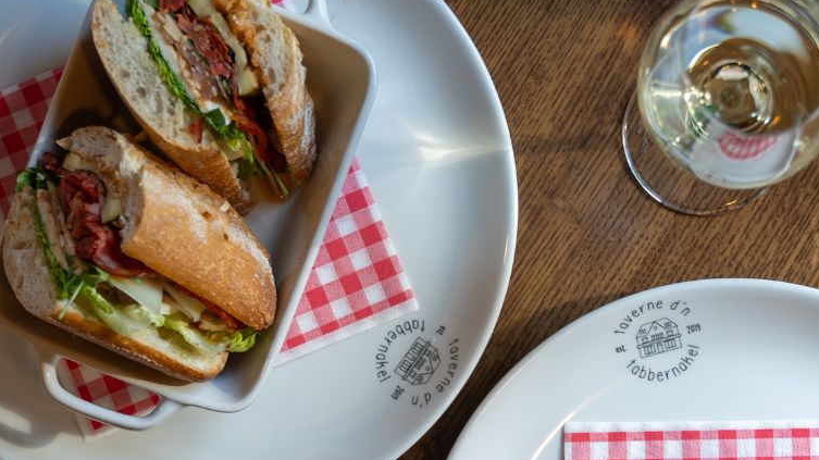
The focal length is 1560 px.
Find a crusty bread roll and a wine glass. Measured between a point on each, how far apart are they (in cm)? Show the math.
Crusty bread roll: at (150, 240), depth ≈ 63.1 cm
Wine glass: at (733, 94), depth ≈ 70.6 cm
Difference across the image ≈ 26.0 cm
Depth difference = 70.6 − 63.1 = 7.5 cm
Straight-line distance = √(difference across the image² + depth difference²) = √(26.0² + 7.5²) = 27.1 cm
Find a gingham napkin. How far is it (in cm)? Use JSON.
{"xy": [331, 285], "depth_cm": 70.4}
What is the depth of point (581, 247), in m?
0.721
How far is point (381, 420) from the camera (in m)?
0.702
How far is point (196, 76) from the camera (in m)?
0.658
